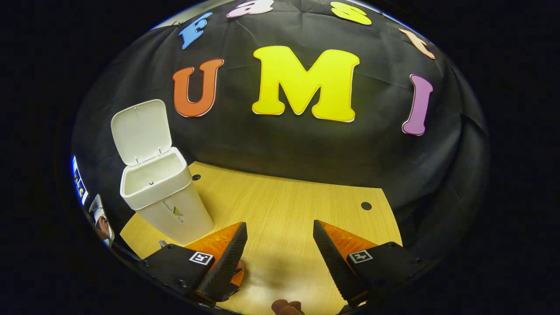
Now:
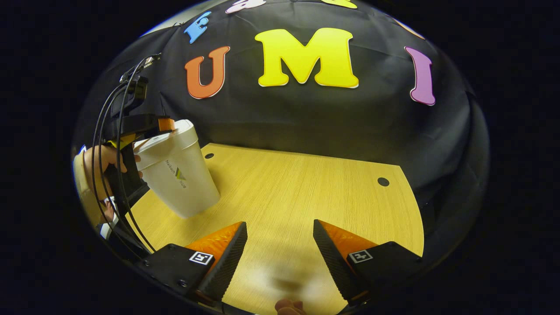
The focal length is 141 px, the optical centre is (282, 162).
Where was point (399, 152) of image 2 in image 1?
[382, 177]
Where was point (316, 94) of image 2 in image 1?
[312, 125]
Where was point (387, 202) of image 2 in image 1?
[369, 225]
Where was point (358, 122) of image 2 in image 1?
[347, 152]
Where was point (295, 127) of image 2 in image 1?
[286, 155]
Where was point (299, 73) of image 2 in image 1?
[297, 102]
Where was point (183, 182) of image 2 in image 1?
[182, 217]
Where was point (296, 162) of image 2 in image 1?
[285, 188]
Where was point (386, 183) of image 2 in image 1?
[368, 207]
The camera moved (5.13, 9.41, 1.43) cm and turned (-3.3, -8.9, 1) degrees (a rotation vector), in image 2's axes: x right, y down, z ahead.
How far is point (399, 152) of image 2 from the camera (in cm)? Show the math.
Same point in image 1: (382, 177)
Lens distortion: too large to triangulate
Depth by eye ≈ 46.5 cm
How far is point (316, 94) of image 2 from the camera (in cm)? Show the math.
Same point in image 1: (312, 125)
Lens distortion: too large to triangulate
Depth by eye ≈ 43.4 cm
